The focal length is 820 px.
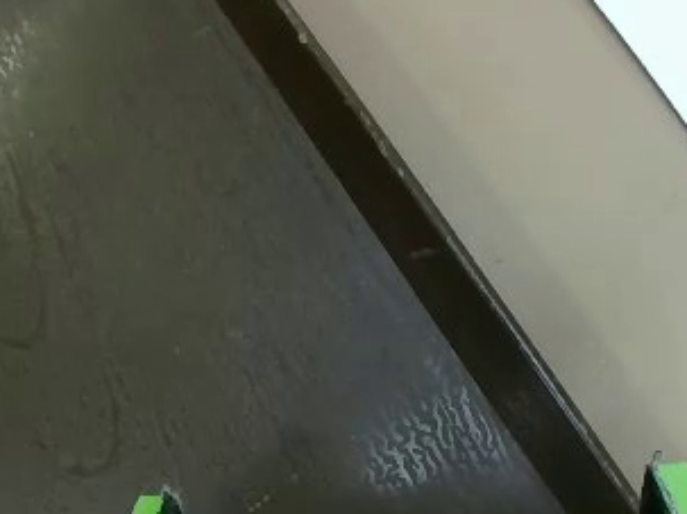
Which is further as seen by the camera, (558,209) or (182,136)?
(182,136)

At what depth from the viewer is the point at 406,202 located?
222 mm

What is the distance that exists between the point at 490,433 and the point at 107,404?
12.0cm

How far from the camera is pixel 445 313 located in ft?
0.756

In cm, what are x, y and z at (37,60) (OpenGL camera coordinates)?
(-11.0, 7.0, -27.5)

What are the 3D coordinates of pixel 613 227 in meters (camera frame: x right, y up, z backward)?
(0.080, 0.009, -0.234)

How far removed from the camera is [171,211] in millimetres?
257

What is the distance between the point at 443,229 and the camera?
217 millimetres

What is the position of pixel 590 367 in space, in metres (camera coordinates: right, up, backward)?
(0.072, -0.033, -0.230)

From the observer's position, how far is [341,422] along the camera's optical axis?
238 millimetres

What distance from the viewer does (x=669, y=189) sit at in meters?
0.232

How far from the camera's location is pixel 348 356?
0.789ft

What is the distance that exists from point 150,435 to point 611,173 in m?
0.163

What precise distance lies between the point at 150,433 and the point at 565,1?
0.189m

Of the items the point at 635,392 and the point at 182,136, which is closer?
the point at 635,392

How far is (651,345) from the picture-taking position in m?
0.227

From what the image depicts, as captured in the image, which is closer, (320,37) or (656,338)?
(656,338)

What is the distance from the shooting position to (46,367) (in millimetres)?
259

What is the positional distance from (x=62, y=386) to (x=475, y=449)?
13.3 cm

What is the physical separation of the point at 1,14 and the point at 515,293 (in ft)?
0.692

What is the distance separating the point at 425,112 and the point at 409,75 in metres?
0.013
